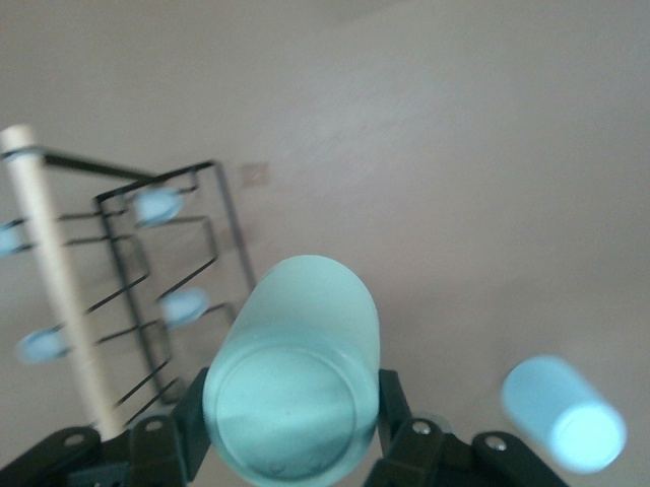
required jaw opening for the light blue cup @ (564, 426) ... 3 inches
nearer to lens (the light blue cup @ (564, 426) / the mint cup @ (295, 392)) ... the mint cup
Distance (the light blue cup @ (564, 426), the mint cup @ (295, 392)) ... 12 inches
